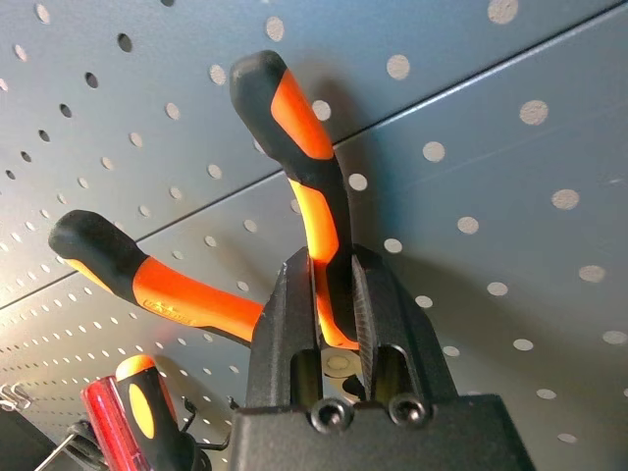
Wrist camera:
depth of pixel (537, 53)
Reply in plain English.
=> Looking through the camera, pixel (537, 53) is about 8.2 centimetres away.
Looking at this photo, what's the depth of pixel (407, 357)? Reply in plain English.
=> Measured from the camera, pixel (407, 357) is 7.9 centimetres away.
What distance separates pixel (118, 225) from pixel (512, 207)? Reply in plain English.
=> Straight-line distance, pixel (118, 225) to pixel (512, 207): 16.2 centimetres.
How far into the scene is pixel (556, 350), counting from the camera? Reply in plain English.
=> The camera is separated from pixel (556, 350) by 12.2 centimetres.
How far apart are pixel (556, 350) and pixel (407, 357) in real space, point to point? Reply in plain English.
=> Pixel (556, 350) and pixel (407, 357) are 7.4 centimetres apart.
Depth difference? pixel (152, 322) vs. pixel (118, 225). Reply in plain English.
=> Behind pixel (118, 225), at a greater camera distance, sits pixel (152, 322), by 3.9 centimetres.
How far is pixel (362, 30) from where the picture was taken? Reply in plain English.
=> The camera's distance to pixel (362, 30) comes out to 9.3 centimetres.
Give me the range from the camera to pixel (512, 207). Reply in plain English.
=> The camera is separated from pixel (512, 207) by 10.2 centimetres.
